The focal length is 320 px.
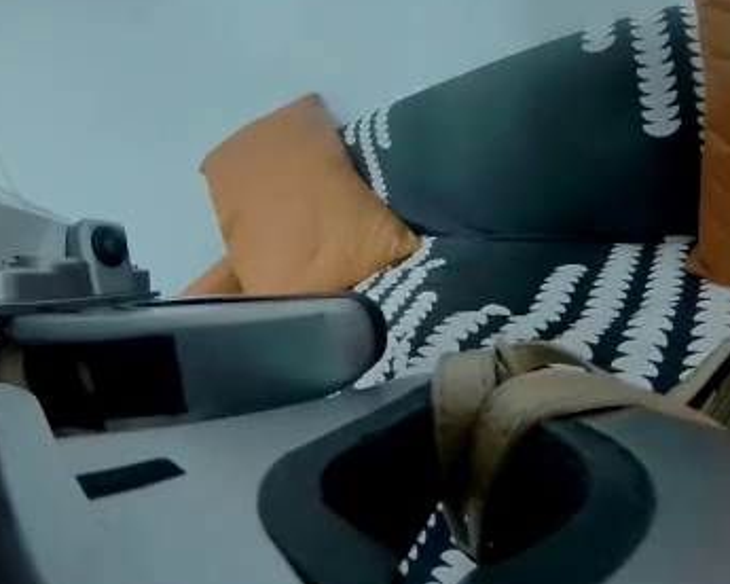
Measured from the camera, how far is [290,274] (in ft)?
2.728

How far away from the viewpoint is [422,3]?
442 mm

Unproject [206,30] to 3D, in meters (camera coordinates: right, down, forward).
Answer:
(-0.812, -1.099, 1.159)

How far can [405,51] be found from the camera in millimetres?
541

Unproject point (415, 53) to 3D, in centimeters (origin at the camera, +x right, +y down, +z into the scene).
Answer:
(7.7, -47.4, 52.8)

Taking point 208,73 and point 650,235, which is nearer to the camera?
point 650,235

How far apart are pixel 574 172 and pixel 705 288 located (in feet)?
0.863

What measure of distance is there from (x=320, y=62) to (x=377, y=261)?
557 mm

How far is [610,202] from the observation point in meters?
0.379

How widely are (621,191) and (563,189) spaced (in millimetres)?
95

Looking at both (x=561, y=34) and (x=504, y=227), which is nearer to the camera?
(x=561, y=34)

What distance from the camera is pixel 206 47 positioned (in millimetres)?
1224

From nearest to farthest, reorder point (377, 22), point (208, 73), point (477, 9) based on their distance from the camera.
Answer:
point (477, 9) < point (377, 22) < point (208, 73)

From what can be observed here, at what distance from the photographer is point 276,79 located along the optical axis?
3.116ft

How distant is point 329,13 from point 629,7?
0.670 metres

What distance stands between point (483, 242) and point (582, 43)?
413mm

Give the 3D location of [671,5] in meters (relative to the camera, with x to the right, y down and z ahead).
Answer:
(0.375, -0.358, 0.174)

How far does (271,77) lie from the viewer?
963 millimetres

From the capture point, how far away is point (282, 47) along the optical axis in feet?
2.693

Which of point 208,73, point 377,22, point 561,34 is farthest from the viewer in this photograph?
point 208,73

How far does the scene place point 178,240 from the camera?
1.490 meters

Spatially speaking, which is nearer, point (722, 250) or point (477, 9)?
point (722, 250)

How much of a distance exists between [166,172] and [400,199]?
48.57 inches
